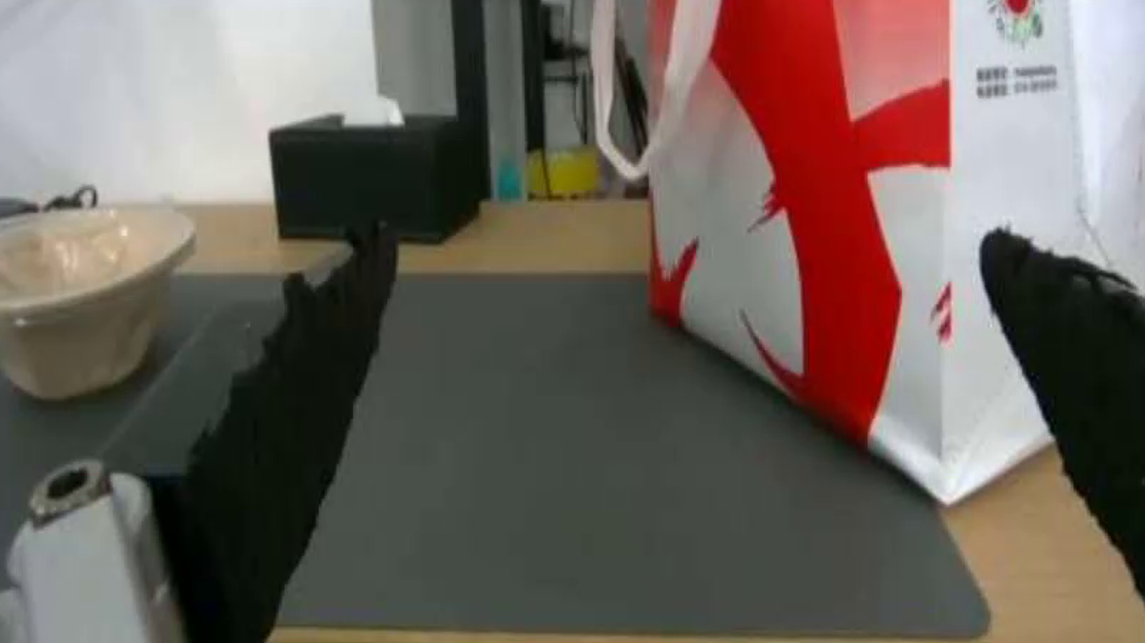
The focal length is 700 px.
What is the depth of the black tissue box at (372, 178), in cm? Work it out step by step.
Real size ≈ 22.8 cm
Edges: (273, 177), (480, 180)
Size in pixels = sqrt((480 - 273)^2 + (180 - 177)^2) = 207 px
Distance = focal length * real size / size in pixels = 700 * 22.8 / 207 = 77.1 cm
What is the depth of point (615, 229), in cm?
78.6
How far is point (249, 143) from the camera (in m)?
0.944
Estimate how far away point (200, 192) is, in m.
0.958
